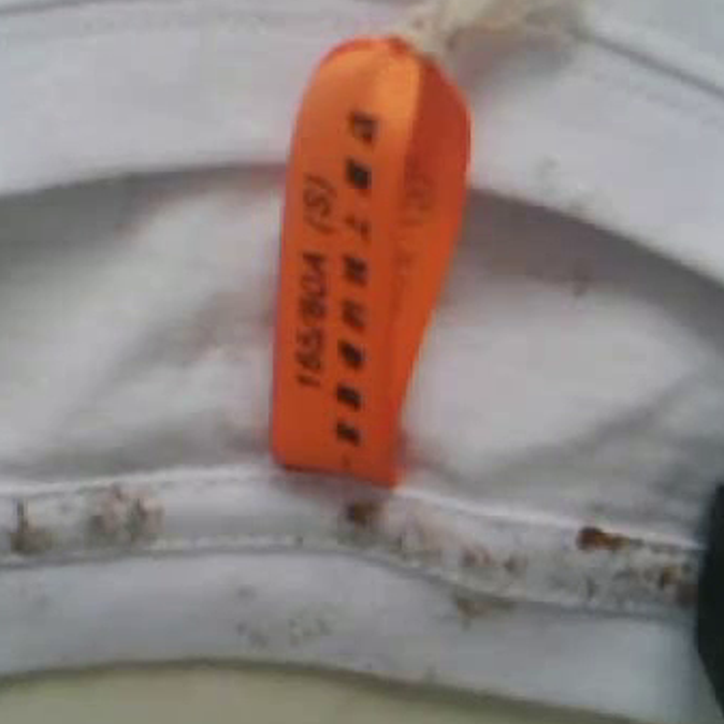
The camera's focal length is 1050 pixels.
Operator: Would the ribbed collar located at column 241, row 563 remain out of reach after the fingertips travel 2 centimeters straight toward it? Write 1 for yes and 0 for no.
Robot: 0
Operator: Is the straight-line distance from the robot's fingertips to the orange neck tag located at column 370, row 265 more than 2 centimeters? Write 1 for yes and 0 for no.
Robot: 1
